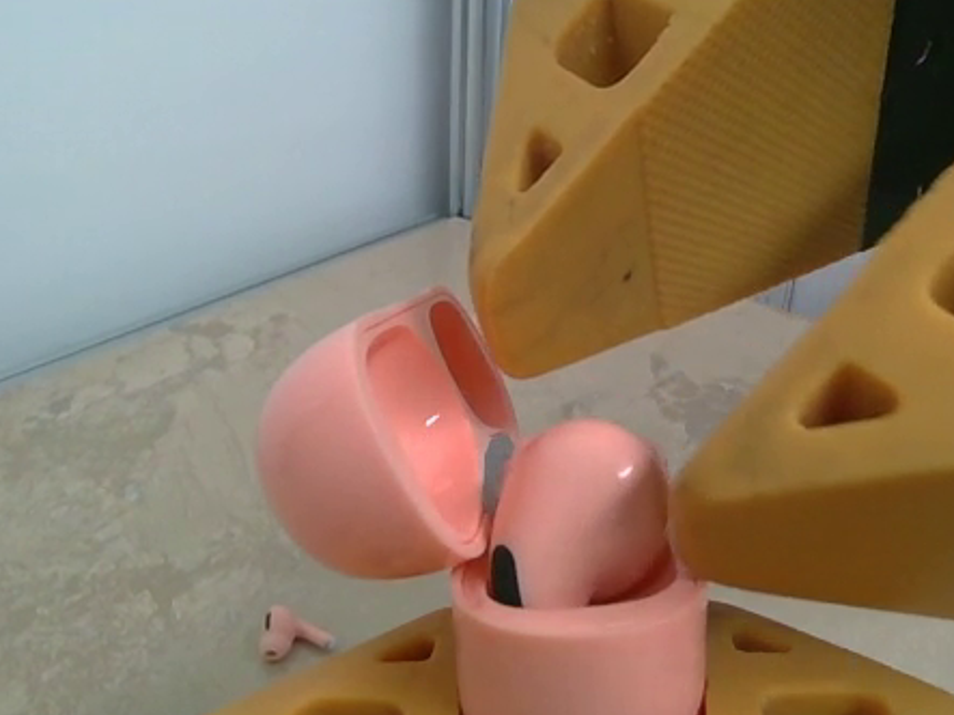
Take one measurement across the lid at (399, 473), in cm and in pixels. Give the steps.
Actual span ≈ 2.0 cm
Edge pixels: (340, 331), (439, 569)
Span in pixels = √((439 − 340)² + (569 − 331)²) = 258 px
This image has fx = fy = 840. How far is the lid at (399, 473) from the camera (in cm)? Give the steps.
Distance from the camera = focal length × actual span / span in pixels = 840 × 2.0 / 258 = 6.5 cm
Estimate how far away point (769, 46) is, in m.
0.082
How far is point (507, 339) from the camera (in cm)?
8.0
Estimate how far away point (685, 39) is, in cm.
7.6
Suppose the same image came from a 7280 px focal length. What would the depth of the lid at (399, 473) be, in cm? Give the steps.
Distance from the camera = focal length × actual span / span in pixels = 7280 × 2.0 / 258 = 56.4 cm
